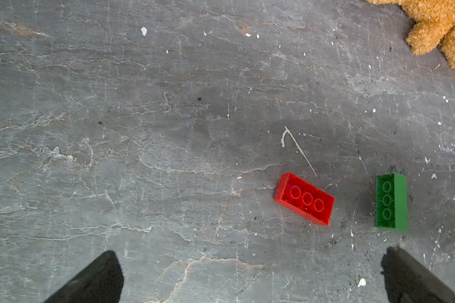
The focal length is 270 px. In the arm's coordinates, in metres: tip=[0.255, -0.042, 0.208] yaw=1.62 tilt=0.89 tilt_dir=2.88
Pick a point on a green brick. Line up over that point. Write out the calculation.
Green brick: pixel (392, 184)
Where the gripper would land: (184, 240)
Error right in the picture: about 0.255 m
Error up in the picture: about 0.059 m
Picture right, in the arm's axes = (cos(yaw), sin(yaw)) = (cos(1.62), sin(1.62)) = (-0.049, 0.999)
Picture up, in the arm's axes = (-sin(yaw), cos(yaw)) = (-0.999, -0.049)
Move = error right * picture right + error up * picture up = 0.255 * (-0.049, 0.999) + 0.059 * (-0.999, -0.049) = (-0.071, 0.252) m
New position = tip + move = (0.255, -0.042) + (-0.071, 0.252) = (0.184, 0.210) m
Length of the move = sqrt((-0.071)^2 + 0.252^2) = 0.262 m
Lined up before the move (within 0.02 m)? 0.262 >= 0.02, so no
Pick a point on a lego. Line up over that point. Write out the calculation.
Lego: pixel (298, 196)
Where the gripper would land: (184, 240)
Error right in the picture: about 0.118 m
Error up in the picture: about 0.041 m
Picture right, in the arm's axes = (cos(yaw), sin(yaw)) = (cos(1.62), sin(1.62)) = (-0.049, 0.999)
Picture up, in the arm's axes = (-sin(yaw), cos(yaw)) = (-0.999, -0.049)
Move = error right * picture right + error up * picture up = 0.118 * (-0.049, 0.999) + 0.041 * (-0.999, -0.049) = (-0.047, 0.116) m
New position = tip + move = (0.255, -0.042) + (-0.047, 0.116) = (0.208, 0.074) m
Length of the move = sqrt((-0.047)^2 + 0.116^2) = 0.125 m
Lined up before the move (within 0.02 m)? 0.125 >= 0.02, so no
